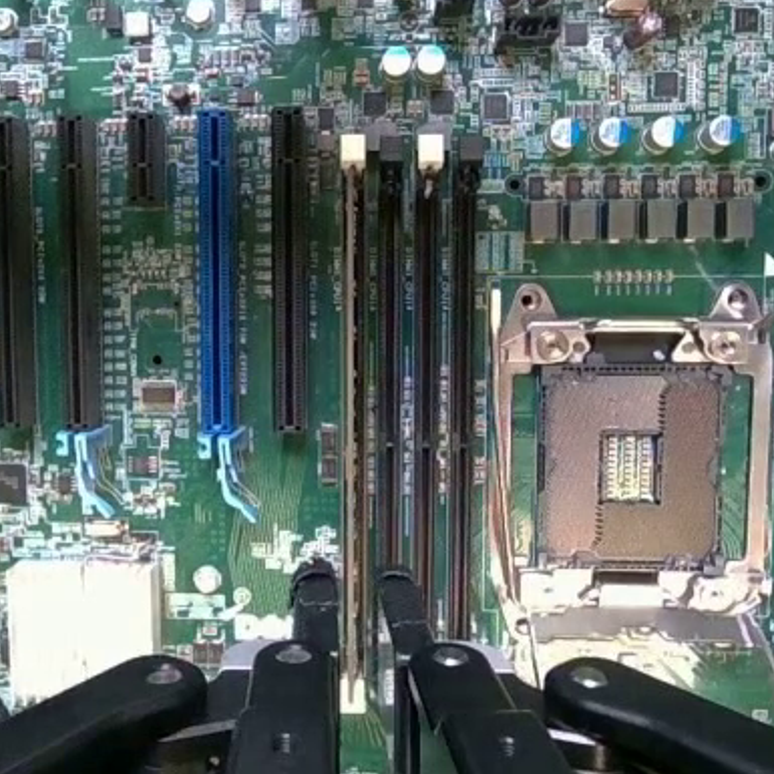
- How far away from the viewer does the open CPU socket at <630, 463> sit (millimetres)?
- Roughly 222 millimetres.
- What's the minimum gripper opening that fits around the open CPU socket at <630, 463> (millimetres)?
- Just about 73 millimetres.
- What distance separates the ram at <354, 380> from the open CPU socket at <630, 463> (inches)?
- ~3.2 inches
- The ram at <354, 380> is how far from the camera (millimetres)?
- Looks like 225 millimetres.
